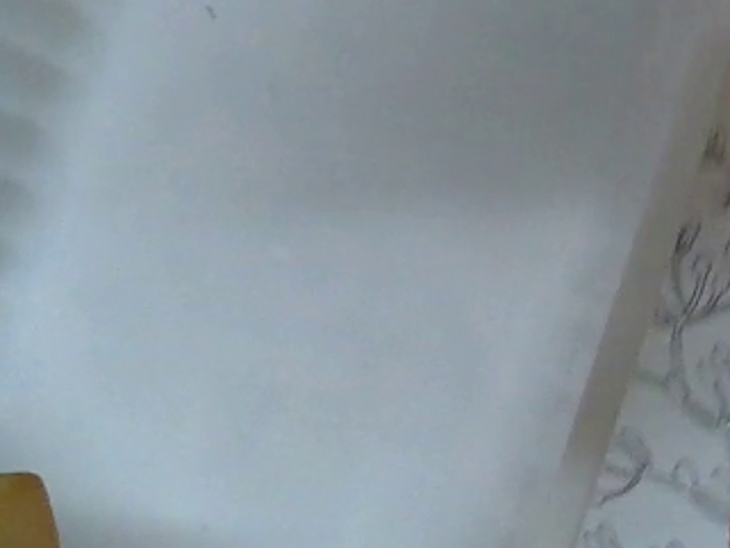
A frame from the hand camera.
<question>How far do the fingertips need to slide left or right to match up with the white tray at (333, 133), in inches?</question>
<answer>Something like 0.5 in left.</answer>
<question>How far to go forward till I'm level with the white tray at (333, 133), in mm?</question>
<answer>It's 129 mm.</answer>
